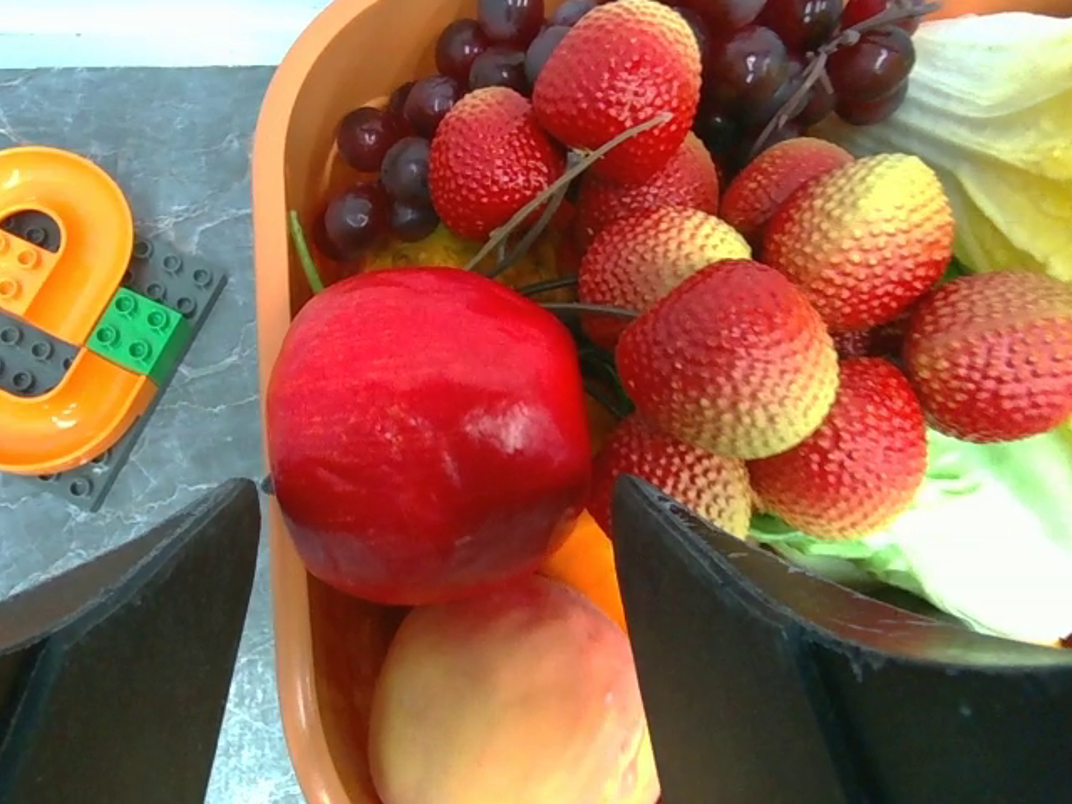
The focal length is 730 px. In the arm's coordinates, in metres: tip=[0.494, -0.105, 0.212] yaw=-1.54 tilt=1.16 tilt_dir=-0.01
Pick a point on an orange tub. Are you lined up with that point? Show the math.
Orange tub: pixel (364, 46)
Going straight down, the gripper lands at: (432, 494)
Gap right in the image ≈ -0.018 m
Gap up in the image ≈ 0.141 m
Image right, in the arm's axes = (cos(yaw), sin(yaw)) = (cos(-1.54), sin(-1.54)) = (0.031, -1.000)
Image up, in the arm's axes = (-sin(yaw), cos(yaw)) = (1.000, 0.031)
Move = gap right × image right + gap up × image up = -0.018 × (0.031, -1.000) + 0.141 × (1.000, 0.031) = (0.140, 0.022) m
Goal = tip + move = (0.494, -0.105) + (0.140, 0.022) = (0.634, -0.083) m
Length of the move = √(0.140² + 0.022²) = 0.142 m
Lined up (within 0.02 m)? 0.142 ≥ 0.02, so no
